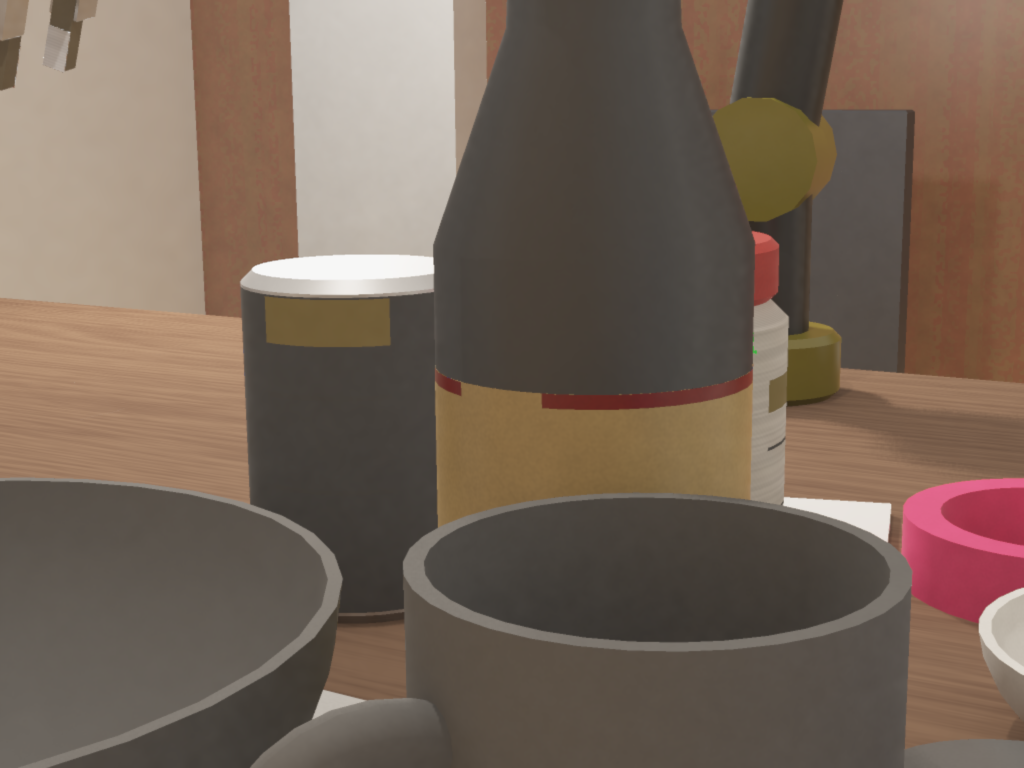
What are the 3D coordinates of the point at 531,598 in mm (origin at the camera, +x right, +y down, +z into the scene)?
(3, 35, 254)

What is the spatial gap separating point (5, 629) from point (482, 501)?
175 mm

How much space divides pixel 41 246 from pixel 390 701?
375.1 cm

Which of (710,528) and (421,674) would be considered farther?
(710,528)

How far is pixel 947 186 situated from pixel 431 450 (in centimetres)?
332.1

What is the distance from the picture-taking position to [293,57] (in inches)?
68.78

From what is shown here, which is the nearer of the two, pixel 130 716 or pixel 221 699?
pixel 221 699

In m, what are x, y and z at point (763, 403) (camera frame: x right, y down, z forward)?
(0.060, 0.005, 0.370)

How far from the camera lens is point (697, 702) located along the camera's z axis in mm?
189

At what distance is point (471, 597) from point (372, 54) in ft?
4.960

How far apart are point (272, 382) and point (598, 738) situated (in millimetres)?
303

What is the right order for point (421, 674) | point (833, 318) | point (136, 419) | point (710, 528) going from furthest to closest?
1. point (833, 318)
2. point (136, 419)
3. point (710, 528)
4. point (421, 674)

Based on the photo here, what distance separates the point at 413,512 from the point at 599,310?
234 mm

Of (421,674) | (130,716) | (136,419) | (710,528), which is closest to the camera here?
(421,674)

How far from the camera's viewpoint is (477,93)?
5.563ft

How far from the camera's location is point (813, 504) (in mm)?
602

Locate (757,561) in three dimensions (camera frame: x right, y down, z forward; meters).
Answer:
(0.040, 0.029, 0.251)

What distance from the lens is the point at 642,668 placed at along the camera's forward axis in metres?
0.188

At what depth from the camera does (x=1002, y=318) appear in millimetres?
3608

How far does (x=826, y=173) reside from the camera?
81.5cm

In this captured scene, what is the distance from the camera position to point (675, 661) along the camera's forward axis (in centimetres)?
18.7

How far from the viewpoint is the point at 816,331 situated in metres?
0.820

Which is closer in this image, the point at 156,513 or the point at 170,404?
the point at 156,513
